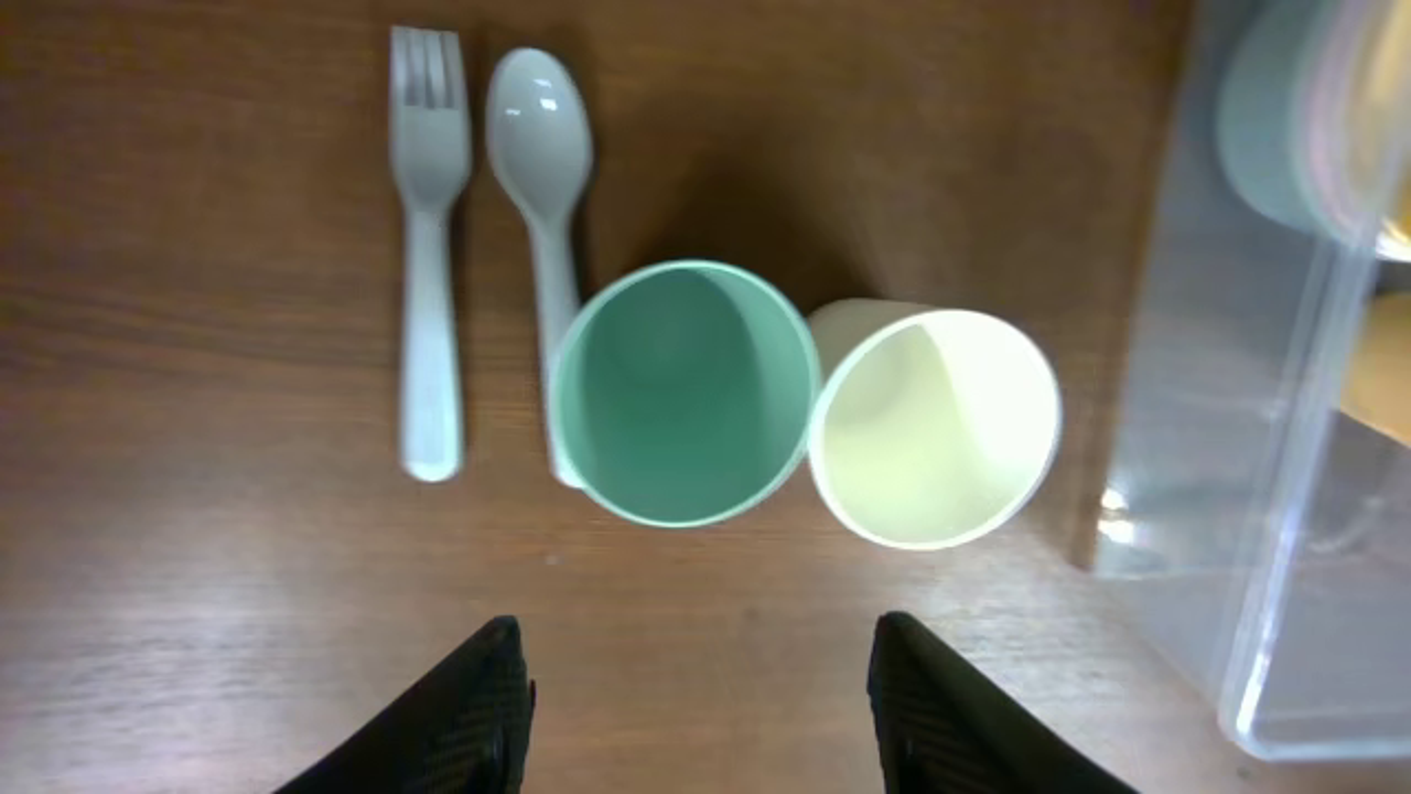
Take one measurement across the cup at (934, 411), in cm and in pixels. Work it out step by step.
Real size ≈ 7.6 cm
Edge pixels: (934, 309), (934, 548)
Apparent size = 548 − 309 = 239 px
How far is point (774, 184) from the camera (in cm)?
26.9
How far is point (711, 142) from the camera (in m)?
0.262
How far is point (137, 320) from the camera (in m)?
0.255
